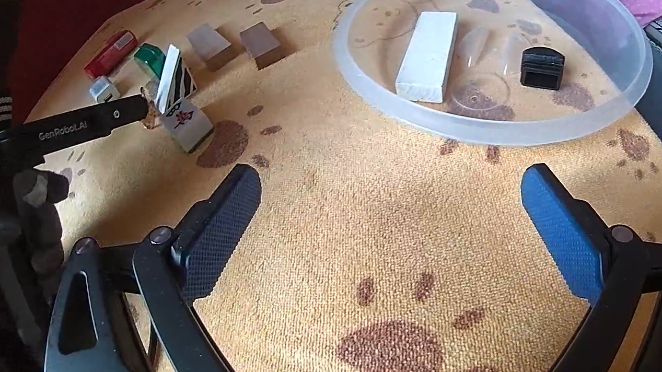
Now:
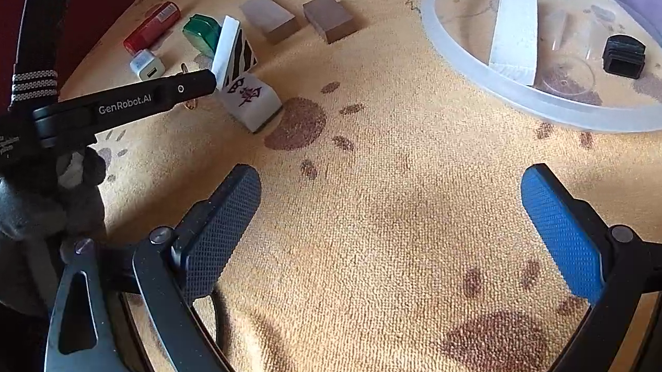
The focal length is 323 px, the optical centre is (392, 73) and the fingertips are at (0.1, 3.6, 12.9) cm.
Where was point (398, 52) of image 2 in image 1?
[318, 76]
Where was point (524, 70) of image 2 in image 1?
[431, 88]
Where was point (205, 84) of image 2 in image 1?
[139, 109]
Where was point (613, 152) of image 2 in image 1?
[522, 165]
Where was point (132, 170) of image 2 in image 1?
[89, 187]
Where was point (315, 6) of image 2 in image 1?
[249, 34]
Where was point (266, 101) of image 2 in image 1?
[198, 123]
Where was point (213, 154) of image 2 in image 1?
[156, 173]
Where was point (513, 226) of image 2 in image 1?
[408, 239]
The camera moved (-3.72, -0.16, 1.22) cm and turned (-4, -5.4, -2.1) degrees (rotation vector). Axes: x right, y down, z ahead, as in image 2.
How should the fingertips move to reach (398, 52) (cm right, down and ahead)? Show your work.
Match in image 1: (318, 76)
Lens distortion: small
Corrected for the turn = (318, 76) rotated by (4, 5.4, 2.1) degrees = (350, 51)
Parallax in x = 350 − 398 = -48 px
Pixels from centre = 350 − 392 = -42 px
Depth = (focal length × move right − pixels from centre × move ahead) / parallax = (323 × (-3.72) − (-42) × 1.22) / (-48) = (-1201.56 − (-51.24)) / (-48) = -1150.32 / (-48) = 24.0 cm
Right of the camera = (x − centre x) × depth / focal length = (398 − 392) × 24.0 / 323 = 0.4 cm
Down from the camera = (y − centre y) × depth / focal length = (52 − 73) × 24.0 / 323 = -1.6 cm
Offset = (right, down, depth) − fingertips = (0.4, -1.6, 24.0) − (0.1, 3.6, 12.9) = (0.3, -5.2, 11.1) cm
Between the fingers? no
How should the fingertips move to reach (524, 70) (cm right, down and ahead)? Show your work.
Match in image 1: (431, 88)
Lens distortion: too large to triangulate
Estimated depth ≈ 18.5 cm
Right of the camera ≈ 8.0 cm
Down from the camera ≈ -0.2 cm
Offset = (right, down, depth) − fingertips = (8.0, -0.2, 18.5) − (0.1, 3.6, 12.9) = (7.9, -3.8, 5.6) cm
Between the fingers? no
